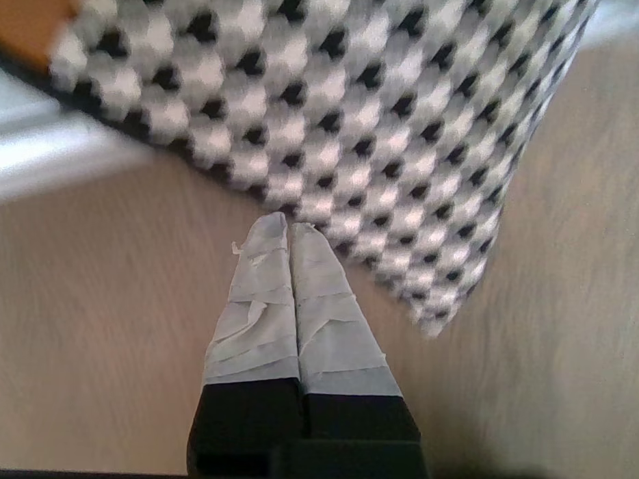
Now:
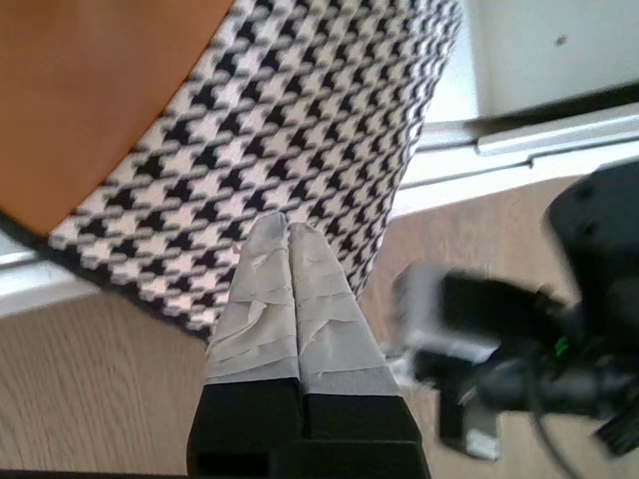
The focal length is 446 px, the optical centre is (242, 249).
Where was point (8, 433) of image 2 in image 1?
[78, 312]
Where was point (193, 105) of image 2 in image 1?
out of view
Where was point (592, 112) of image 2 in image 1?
out of view
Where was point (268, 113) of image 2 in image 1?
out of view
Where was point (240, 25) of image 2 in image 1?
out of view
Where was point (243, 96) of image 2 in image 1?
out of view
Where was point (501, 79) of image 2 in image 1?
out of view
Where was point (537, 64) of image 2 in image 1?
out of view
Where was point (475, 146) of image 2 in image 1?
out of view
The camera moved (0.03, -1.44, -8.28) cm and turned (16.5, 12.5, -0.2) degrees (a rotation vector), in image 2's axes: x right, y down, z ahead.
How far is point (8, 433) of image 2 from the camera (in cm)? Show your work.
In image 1: (78, 312)
Lens distortion: small
Corrected for the turn = (78, 312) rotated by (-16.5, -12.5, 0.2) degrees = (-69, 470)
Parallax in x = -69 - 8 = -77 px
Pixels from centre = -69 - 242 = -311 px
Depth = (focal length * move right - pixels from centre * move ahead) / parallax = (446 * 0.03 - (-311) * (-8.28)) / (-77) = (13.38 - 2575.08) / (-77) = -2561.7 / (-77) = 33.3 cm
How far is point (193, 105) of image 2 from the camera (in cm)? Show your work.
In image 1: out of view, so can't triangulate
Depth by eye ~ 22.3 cm
